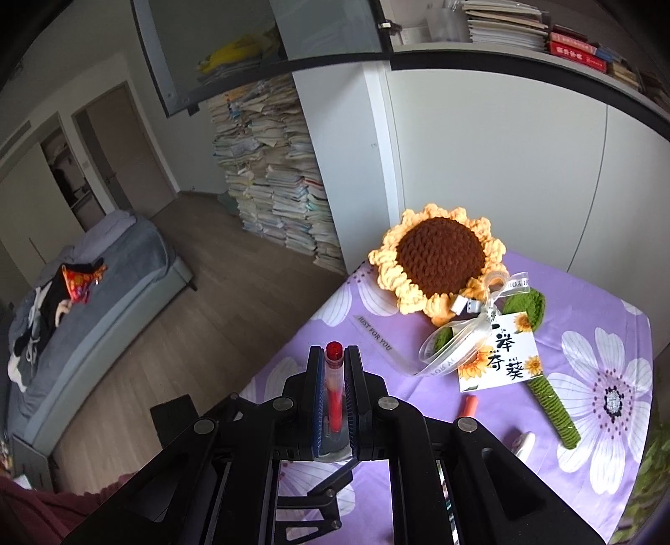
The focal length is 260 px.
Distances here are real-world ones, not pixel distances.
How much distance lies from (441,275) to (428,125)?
0.422 m

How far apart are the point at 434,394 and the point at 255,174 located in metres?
1.285

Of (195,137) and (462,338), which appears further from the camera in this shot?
(195,137)

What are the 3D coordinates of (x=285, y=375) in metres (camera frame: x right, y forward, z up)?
(-0.064, 0.330, -0.119)

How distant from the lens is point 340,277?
3.926 ft

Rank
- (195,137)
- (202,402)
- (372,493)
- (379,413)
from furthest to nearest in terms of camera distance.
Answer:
(195,137) > (202,402) > (372,493) > (379,413)

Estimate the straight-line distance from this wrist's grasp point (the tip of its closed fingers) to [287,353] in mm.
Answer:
241

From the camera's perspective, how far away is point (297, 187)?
1.032 meters

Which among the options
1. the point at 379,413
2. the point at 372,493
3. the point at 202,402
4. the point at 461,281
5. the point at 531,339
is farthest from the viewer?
the point at 202,402

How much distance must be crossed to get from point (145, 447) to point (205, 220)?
6.198ft

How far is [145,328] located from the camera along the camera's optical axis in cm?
124.9

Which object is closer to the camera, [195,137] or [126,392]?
[126,392]

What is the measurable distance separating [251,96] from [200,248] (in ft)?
4.042

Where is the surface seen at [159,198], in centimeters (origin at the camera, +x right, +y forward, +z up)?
(-246.0, 291.3, 124.6)

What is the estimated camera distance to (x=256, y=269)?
1384 millimetres

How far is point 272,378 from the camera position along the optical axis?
0.331 metres

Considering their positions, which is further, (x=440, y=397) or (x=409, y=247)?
(x=409, y=247)

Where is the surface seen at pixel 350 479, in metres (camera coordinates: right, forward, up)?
(0.014, 0.166, -0.155)

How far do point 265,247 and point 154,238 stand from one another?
0.666 metres

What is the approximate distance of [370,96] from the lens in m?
0.475

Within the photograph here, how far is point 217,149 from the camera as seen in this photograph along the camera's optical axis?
120.8cm

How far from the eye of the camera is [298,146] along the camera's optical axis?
2.735 ft

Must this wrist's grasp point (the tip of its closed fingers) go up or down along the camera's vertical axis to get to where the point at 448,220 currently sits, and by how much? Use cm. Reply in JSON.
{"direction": "up", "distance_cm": 13.5}

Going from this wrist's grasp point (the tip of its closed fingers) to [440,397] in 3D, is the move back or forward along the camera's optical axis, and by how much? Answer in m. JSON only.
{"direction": "forward", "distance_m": 0.134}

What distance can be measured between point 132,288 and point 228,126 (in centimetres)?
94.6

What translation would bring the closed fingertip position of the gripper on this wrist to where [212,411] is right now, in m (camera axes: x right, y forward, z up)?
(-0.108, 0.062, -0.074)

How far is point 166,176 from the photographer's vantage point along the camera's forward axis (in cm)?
286.7
